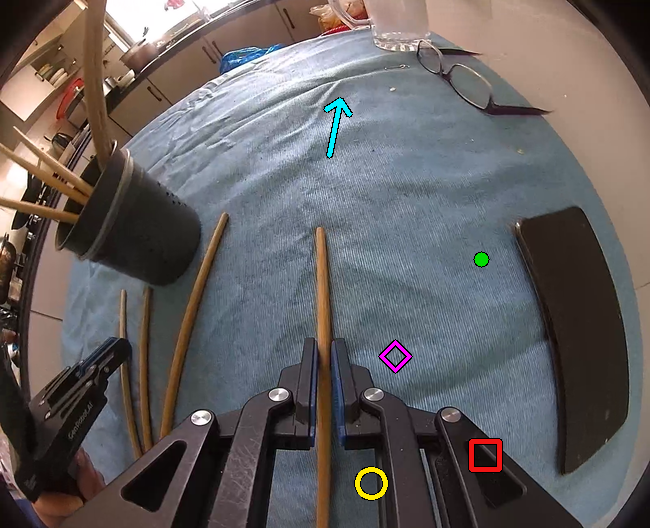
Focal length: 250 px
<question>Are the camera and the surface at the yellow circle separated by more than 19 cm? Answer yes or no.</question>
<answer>no</answer>
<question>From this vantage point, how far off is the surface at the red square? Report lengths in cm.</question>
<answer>~4.5 cm</answer>
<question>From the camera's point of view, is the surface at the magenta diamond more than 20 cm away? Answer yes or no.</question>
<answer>no</answer>
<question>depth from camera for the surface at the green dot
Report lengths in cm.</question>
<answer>~11.7 cm</answer>
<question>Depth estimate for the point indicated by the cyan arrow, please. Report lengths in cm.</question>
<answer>~18.3 cm</answer>
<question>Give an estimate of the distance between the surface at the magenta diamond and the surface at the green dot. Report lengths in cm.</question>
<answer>~7.1 cm</answer>
